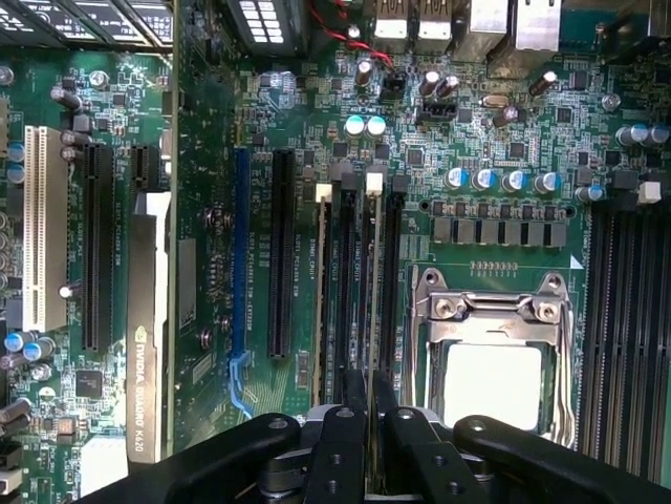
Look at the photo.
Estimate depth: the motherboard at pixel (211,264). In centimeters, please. ~14.7 cm
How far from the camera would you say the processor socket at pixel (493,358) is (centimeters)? ~18.2 cm
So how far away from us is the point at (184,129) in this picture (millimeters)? ~118 mm
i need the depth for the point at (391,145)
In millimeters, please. ~185 mm
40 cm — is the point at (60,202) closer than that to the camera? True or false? true
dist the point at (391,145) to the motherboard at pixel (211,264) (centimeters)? ~9.5 cm
